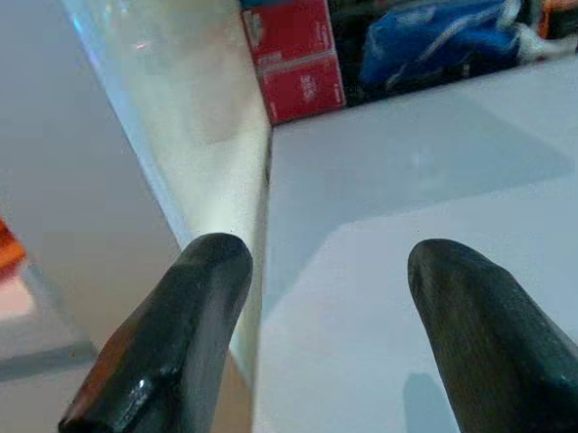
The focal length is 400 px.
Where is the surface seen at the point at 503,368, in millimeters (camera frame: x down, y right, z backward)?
(24, 33, -61)

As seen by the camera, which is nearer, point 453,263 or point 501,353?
point 501,353

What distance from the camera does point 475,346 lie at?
69 mm

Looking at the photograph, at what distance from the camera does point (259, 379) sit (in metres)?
0.24

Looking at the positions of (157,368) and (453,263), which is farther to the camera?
(453,263)

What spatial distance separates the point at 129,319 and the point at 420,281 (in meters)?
0.07

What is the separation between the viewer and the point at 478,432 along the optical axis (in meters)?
0.07

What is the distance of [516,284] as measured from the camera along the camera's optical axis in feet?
0.23

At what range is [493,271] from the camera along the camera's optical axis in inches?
2.94

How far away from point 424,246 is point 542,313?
3.5cm

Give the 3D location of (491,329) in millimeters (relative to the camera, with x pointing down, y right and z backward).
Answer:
(19, 33, -64)

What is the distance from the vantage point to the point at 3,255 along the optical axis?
0.33 metres

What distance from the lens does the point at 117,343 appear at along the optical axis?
6.3 centimetres

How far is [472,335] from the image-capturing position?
2.75 inches

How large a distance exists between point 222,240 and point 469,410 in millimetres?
63
